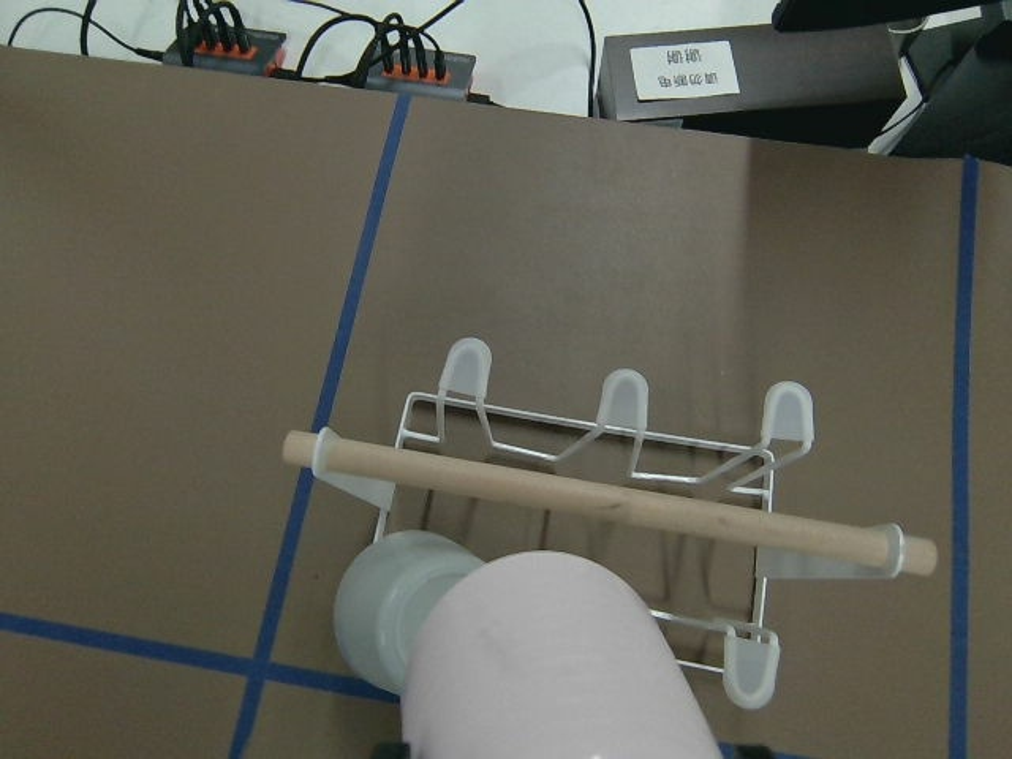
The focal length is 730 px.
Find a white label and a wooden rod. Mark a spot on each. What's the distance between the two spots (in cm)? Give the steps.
White label: at (690, 70), depth: about 57.5 cm
Wooden rod: at (666, 513), depth: about 27.6 cm
Difference across the image: about 30.5 cm
Depth difference = 57.5 - 27.6 = 29.9 cm
Total distance = sqrt(difference across the image^2 + depth difference^2) = sqrt(30.5^2 + 29.9^2) = 42.7 cm
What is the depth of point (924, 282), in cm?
48.5
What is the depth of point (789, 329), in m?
0.48
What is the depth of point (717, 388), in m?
0.47
